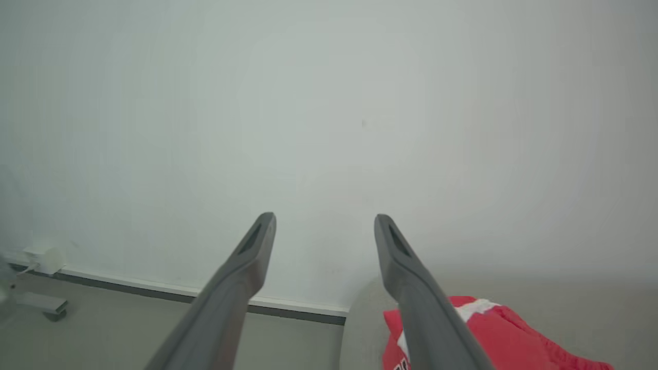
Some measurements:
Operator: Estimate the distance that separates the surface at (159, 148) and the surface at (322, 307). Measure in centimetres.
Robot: It's about 59 cm.
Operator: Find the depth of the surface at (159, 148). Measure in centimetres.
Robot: It's about 56 cm away.
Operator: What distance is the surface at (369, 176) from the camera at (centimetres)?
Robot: It's 52 cm away.
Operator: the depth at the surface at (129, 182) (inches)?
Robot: It's roughly 24 in from the lens.
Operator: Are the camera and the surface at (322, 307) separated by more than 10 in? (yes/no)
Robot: yes
